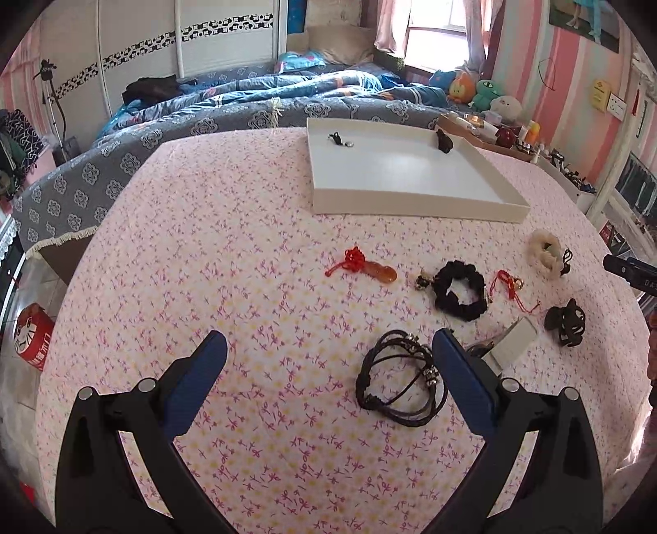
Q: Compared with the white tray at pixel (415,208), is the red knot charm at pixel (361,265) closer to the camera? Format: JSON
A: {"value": true}
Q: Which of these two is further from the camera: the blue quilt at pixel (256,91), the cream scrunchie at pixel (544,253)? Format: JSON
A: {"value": "blue quilt"}
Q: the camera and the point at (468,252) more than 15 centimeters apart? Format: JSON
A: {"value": true}
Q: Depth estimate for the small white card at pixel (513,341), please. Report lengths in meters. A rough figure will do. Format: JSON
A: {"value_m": 0.15}
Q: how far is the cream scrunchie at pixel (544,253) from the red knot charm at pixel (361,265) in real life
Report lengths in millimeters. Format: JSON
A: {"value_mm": 247}
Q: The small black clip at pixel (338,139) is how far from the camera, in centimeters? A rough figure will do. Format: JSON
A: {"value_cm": 39}
